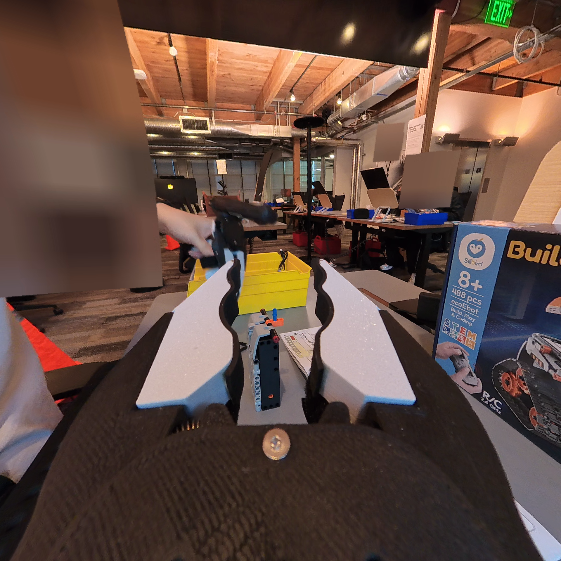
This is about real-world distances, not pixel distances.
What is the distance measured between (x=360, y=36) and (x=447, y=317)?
11.171ft

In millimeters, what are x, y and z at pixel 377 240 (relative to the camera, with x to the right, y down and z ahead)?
(1550, -639, 3743)

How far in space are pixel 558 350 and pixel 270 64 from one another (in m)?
6.076

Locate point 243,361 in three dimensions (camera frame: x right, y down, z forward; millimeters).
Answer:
(-63, 139, 402)

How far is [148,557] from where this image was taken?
3.7cm

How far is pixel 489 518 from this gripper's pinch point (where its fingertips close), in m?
0.130

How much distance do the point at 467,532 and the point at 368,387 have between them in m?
0.029

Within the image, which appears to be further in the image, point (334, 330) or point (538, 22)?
point (538, 22)

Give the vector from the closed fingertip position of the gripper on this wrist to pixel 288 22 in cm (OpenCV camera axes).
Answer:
(7.5, -244.5, 209.3)

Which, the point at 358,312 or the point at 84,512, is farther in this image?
the point at 358,312

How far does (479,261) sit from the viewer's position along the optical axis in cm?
28.5

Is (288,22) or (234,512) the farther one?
(288,22)

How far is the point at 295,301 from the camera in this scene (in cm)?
59.0

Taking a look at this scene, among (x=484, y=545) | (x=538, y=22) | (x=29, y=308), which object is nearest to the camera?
(x=484, y=545)

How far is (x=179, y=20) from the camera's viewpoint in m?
2.066

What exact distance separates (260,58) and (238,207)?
18.468 feet

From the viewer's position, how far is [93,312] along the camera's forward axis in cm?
222.9

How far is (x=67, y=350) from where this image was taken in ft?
5.432

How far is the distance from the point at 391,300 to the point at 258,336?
479mm

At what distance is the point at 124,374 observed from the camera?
0.069m

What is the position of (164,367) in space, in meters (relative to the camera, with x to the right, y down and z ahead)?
(-0.035, 0.026, 0.071)

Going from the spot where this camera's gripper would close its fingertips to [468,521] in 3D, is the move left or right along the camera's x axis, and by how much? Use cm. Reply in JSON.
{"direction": "right", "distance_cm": 3.4}

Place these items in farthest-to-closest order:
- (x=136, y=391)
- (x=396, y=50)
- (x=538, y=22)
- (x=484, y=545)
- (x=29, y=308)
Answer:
1. (x=538, y=22)
2. (x=396, y=50)
3. (x=29, y=308)
4. (x=136, y=391)
5. (x=484, y=545)

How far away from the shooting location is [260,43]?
7.366 feet

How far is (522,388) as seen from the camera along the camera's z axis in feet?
0.848

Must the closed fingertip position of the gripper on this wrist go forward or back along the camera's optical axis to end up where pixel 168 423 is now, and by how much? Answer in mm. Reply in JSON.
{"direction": "back", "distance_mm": 96}

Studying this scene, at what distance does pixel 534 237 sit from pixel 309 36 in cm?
317.0
